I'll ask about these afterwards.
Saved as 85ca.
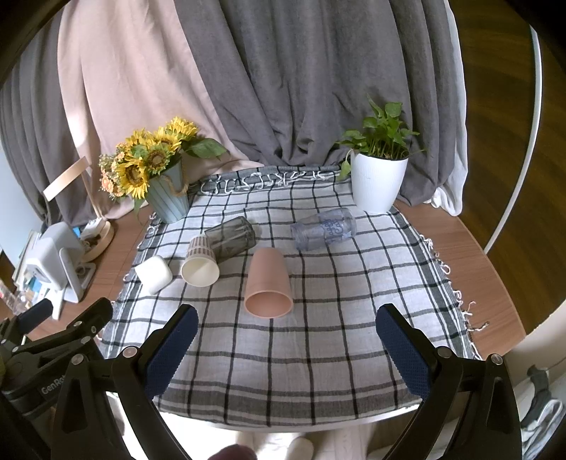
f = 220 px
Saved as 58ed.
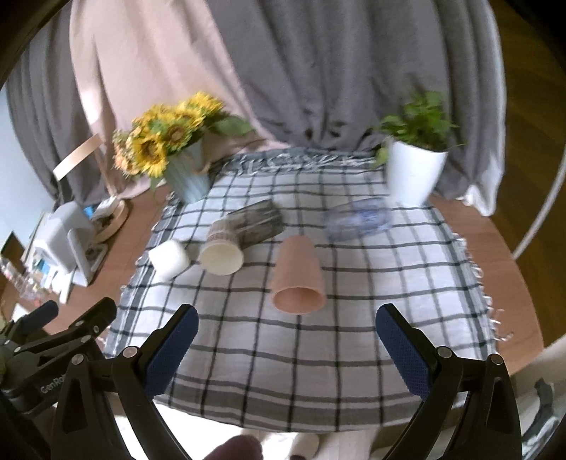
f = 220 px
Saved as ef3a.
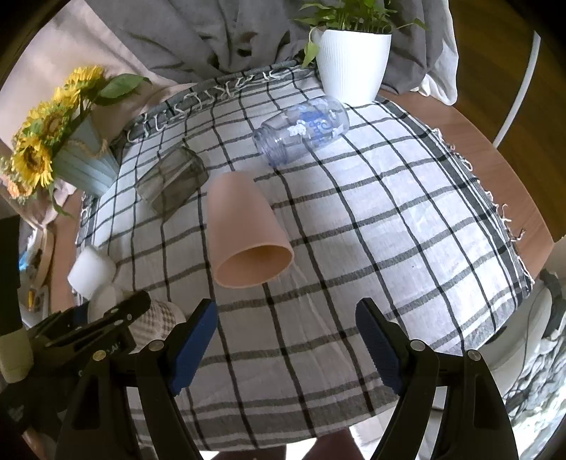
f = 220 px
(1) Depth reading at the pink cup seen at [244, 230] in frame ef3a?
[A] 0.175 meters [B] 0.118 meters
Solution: A
